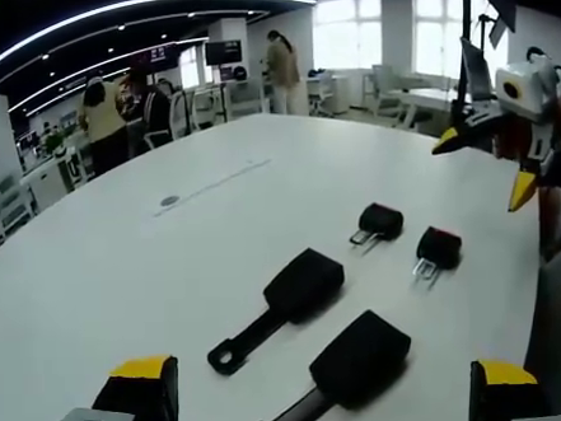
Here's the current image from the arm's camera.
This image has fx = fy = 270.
Looking at the surface at (449, 60) and the surface at (299, 314), the one further back is the surface at (449, 60).
From the camera's viewpoint, the farther of the surface at (466, 205) and the surface at (180, 31) is the surface at (180, 31).
Out of the surface at (309, 150) and the surface at (138, 216), the one further from the camera is the surface at (309, 150).
As the crow flies, the surface at (180, 31) to the surface at (138, 216) is 694.7 cm.
The camera's distance to the surface at (356, 28) comes out to 406.2 cm.
